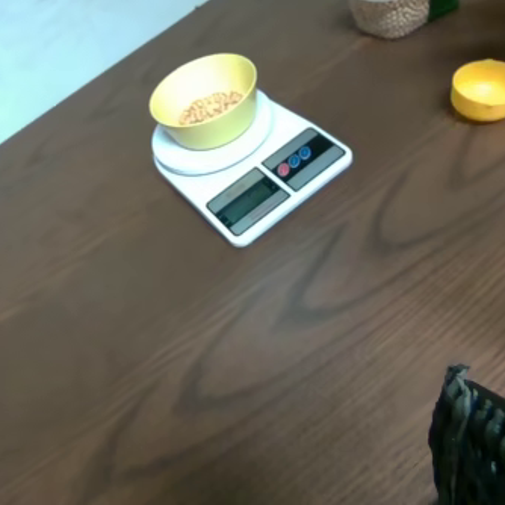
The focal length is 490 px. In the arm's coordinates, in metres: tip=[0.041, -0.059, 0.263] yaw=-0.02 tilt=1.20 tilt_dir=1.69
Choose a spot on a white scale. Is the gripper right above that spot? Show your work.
White scale: at (247, 180)
Where the gripper would land: below the image
Error right in the image ~ -0.044 m
Error up in the image ~ 0.332 m
Image right, in the arm's axes = (cos(yaw), sin(yaw)) = (cos(-0.02), sin(-0.02)) = (1.000, -0.020)
Image up, in the arm's axes = (-sin(yaw), cos(yaw)) = (0.020, 1.000)
Move = error right * image right + error up * image up = -0.044 * (1.000, -0.020) + 0.332 * (0.020, 1.000) = (-0.037, 0.333) m
Goal = tip + move = (0.041, -0.059) + (-0.037, 0.333) = (0.004, 0.274) m
Length of the move = sqrt((-0.037)**2 + 0.333**2) = 0.335 m
Lined up (within 0.02 m)? 0.335 >= 0.02, so no
